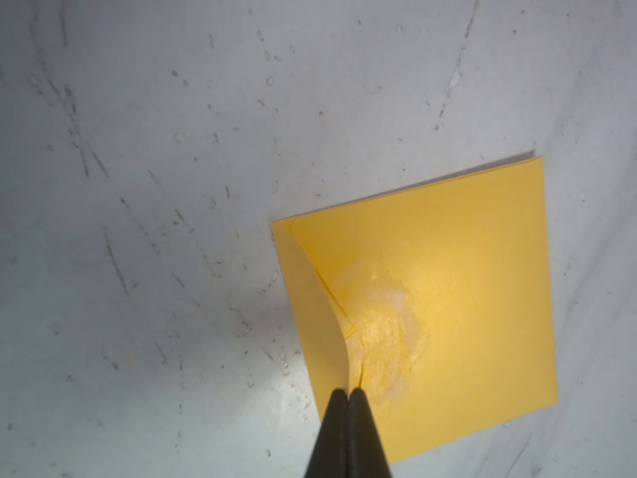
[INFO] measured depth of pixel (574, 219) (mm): 122
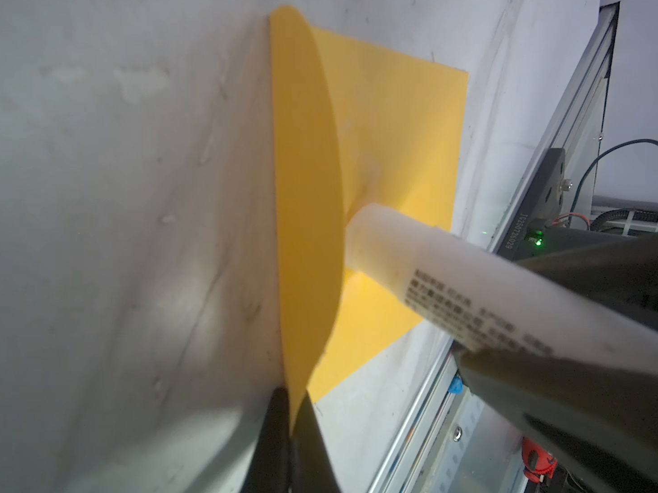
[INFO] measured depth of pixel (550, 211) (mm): 293
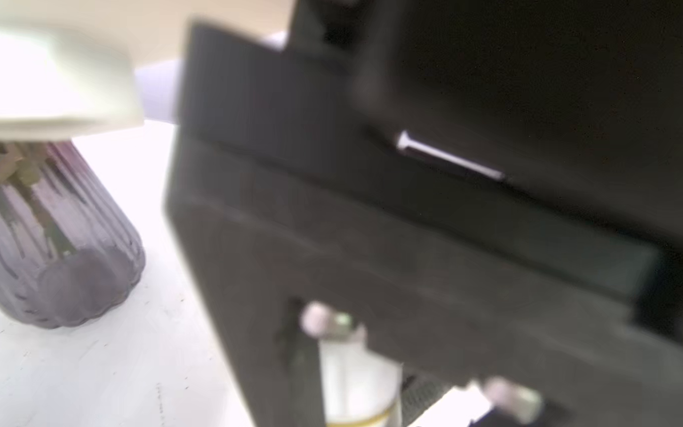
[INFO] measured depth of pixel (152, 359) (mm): 264
